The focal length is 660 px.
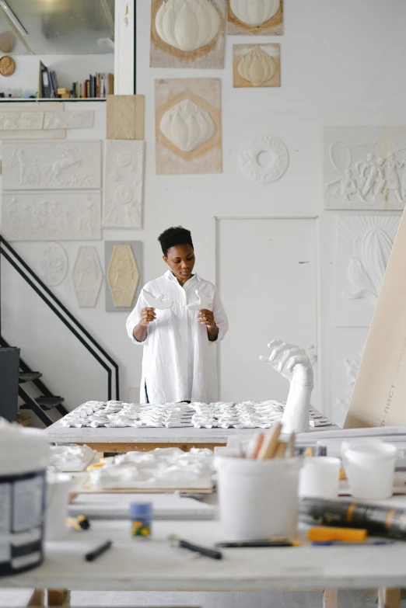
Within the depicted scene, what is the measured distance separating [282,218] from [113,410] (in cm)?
353

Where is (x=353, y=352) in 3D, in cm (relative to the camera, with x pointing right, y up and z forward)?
(137, -45, 605)

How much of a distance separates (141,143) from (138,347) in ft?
6.25

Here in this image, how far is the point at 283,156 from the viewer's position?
20.2 ft

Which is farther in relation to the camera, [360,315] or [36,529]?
[360,315]

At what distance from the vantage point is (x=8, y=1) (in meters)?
6.80

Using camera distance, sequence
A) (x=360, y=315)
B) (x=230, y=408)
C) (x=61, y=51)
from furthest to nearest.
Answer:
(x=61, y=51) > (x=360, y=315) > (x=230, y=408)

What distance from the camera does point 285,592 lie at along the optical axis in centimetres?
292

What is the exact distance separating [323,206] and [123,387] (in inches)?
98.3

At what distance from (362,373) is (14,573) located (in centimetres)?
193

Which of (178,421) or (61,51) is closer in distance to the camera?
(178,421)

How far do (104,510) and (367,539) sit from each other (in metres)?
0.52

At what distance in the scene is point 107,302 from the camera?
6.19m

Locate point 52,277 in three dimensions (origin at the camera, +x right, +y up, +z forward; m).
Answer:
(-1.41, 0.25, 6.23)

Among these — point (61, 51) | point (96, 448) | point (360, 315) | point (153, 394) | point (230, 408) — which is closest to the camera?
point (96, 448)

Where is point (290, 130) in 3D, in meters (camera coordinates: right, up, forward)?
(0.81, 1.62, 6.15)

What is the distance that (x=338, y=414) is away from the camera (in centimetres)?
605

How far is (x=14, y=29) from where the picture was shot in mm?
7359

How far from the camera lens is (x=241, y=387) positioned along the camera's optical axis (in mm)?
6102

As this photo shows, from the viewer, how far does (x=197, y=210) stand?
20.1 ft

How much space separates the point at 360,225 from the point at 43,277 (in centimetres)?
299

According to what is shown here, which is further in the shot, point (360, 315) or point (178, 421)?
point (360, 315)

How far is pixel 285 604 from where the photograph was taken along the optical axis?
2.77 metres
